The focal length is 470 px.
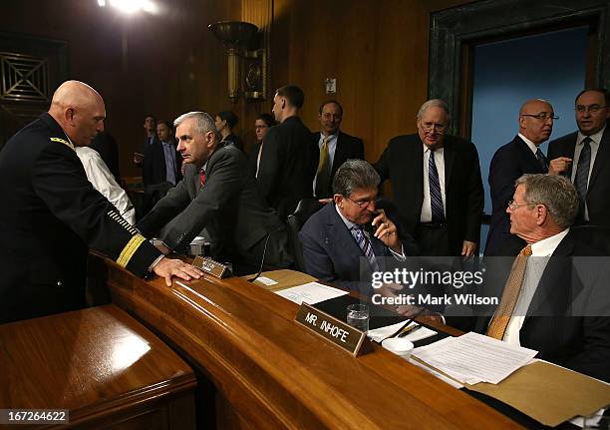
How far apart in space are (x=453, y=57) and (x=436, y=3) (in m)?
0.52

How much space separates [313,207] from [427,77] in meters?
2.30

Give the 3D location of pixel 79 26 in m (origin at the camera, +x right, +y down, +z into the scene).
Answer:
(-3.61, -3.01, 7.57)

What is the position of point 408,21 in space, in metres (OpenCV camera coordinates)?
(0.96, -1.79, 4.39)

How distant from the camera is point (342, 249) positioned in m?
2.17

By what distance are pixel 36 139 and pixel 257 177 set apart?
80.1 inches

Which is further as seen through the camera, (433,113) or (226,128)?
(226,128)

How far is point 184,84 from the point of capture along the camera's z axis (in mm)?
7848

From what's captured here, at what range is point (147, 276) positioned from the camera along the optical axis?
158 centimetres

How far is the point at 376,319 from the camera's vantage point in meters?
1.49

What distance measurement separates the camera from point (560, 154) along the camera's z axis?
3.13m

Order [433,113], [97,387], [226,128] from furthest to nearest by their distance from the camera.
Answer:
[226,128]
[433,113]
[97,387]

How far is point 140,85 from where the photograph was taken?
8312 mm

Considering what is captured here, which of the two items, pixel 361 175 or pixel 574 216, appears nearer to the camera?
pixel 574 216

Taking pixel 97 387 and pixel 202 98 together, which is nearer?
pixel 97 387

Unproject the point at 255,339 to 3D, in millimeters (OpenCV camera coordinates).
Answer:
(-112, 284, 1079)

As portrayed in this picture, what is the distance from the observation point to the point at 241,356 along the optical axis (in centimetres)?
108

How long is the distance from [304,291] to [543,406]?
2.89 feet

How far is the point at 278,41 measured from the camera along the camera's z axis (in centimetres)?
588

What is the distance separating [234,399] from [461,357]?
1.91 feet

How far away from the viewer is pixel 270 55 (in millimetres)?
5980

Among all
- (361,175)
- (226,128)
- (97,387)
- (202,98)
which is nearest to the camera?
(97,387)

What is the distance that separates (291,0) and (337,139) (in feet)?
7.63
